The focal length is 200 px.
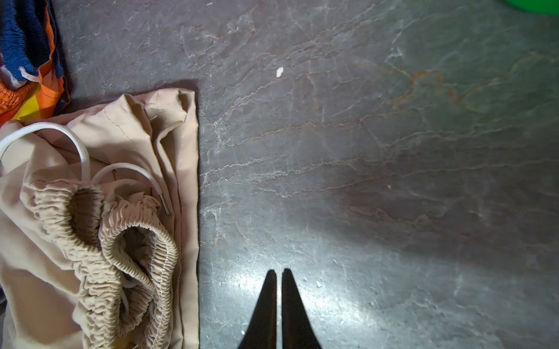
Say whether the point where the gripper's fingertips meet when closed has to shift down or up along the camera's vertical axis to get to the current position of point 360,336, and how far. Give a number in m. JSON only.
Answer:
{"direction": "down", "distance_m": 0.054}

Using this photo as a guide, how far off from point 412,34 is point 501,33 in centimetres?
4.3

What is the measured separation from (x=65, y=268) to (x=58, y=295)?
3.2 centimetres

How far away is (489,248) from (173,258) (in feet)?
0.682

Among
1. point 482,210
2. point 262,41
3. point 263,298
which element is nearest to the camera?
point 263,298

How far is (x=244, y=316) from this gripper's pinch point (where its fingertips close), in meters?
0.096

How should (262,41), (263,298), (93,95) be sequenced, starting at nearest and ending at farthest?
(263,298), (262,41), (93,95)

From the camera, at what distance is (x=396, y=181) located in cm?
12.6

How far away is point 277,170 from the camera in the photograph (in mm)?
154

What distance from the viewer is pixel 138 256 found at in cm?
16.1

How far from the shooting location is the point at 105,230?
0.134 m

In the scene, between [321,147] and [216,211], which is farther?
[216,211]

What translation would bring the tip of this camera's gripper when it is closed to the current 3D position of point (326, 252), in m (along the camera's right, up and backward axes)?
(0.037, -0.004, -0.046)

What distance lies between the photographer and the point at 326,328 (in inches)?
5.48

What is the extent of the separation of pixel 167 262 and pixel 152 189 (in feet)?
0.211

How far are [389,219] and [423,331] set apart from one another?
2.55 inches

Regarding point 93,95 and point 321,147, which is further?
point 93,95

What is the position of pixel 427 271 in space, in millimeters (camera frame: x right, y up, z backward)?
(92, -57, -119)

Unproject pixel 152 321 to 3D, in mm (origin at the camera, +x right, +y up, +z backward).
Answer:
(-102, -118, -163)

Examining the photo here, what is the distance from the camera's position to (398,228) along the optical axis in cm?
12.5

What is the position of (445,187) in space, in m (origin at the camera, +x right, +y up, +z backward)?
(0.101, -0.010, -0.116)

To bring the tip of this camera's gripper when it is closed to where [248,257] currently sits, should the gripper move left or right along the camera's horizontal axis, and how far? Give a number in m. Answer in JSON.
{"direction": "left", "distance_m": 0.021}

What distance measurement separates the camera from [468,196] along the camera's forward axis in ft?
0.369

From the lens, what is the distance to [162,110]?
0.180 metres

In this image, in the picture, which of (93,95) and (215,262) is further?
(93,95)

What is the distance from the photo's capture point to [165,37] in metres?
0.199

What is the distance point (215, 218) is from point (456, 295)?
172 mm
